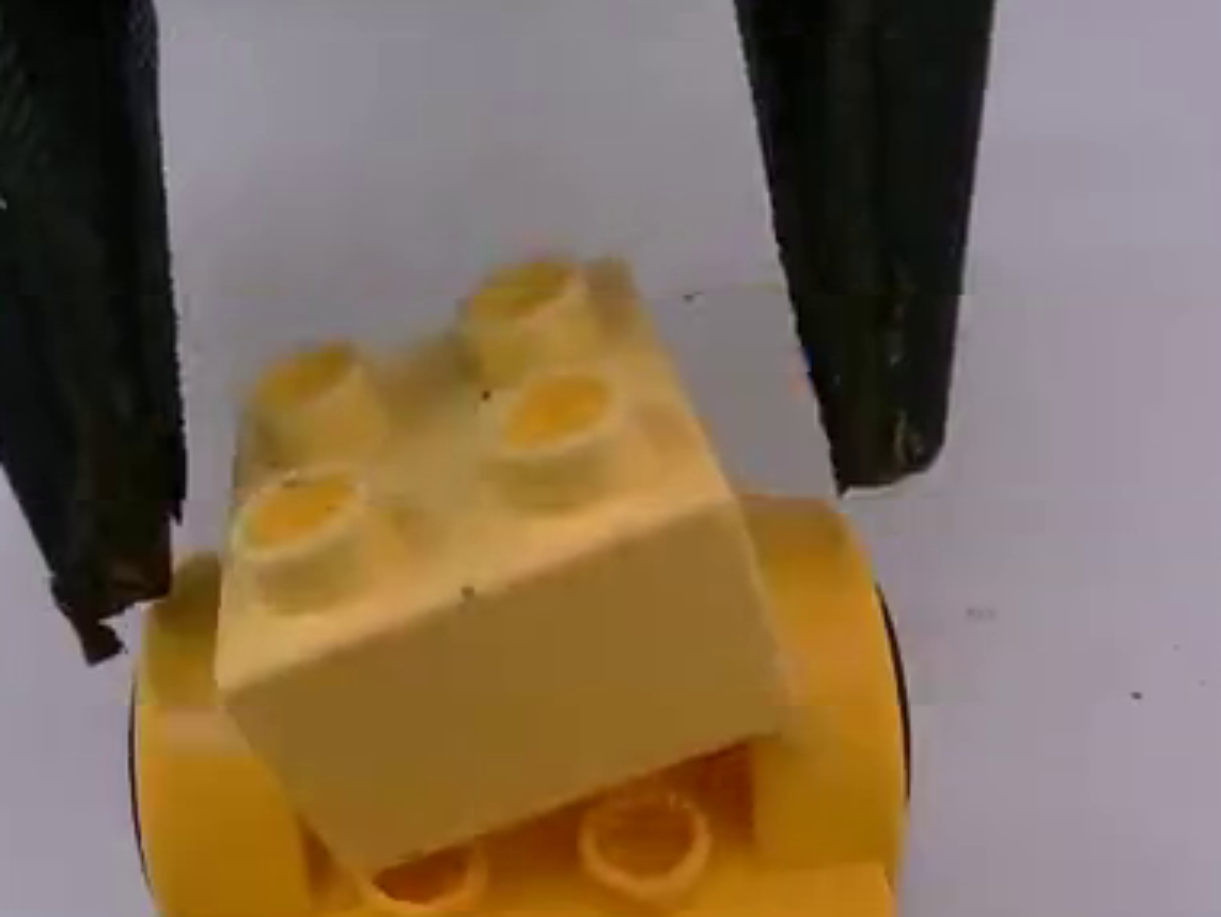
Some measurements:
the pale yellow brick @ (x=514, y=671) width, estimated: 3.2 cm
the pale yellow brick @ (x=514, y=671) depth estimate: 7.8 cm
